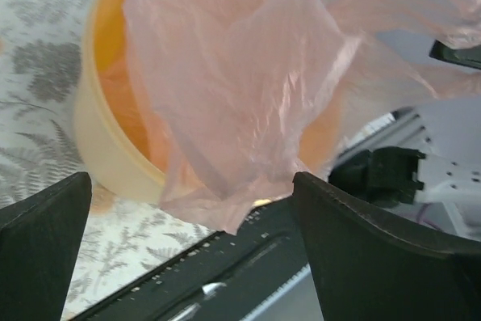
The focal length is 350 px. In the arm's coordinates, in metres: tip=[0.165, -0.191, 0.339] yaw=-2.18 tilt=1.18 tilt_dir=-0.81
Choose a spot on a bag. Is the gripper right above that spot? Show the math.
Bag: pixel (258, 54)
Spot straight below the gripper: (82, 206)
Gap right in the image ≈ 0.029 m
Gap up in the image ≈ 0.058 m
Image right, in the arm's axes = (cos(yaw), sin(yaw)) = (cos(-2.18), sin(-2.18)) = (-0.572, -0.820)
Image up, in the arm's axes = (-sin(yaw), cos(yaw)) = (0.820, -0.572)
Move = gap right × image right + gap up × image up = 0.029 × (-0.572, -0.820) + 0.058 × (0.820, -0.572) = (0.031, -0.057) m
Goal = tip + move = (0.165, -0.191) + (0.031, -0.057) = (0.196, -0.248) m
Distance to move = √(0.031² + (-0.057)²) = 0.065 m
Lined up (within 0.02 m)? 0.065 ≥ 0.02, so no
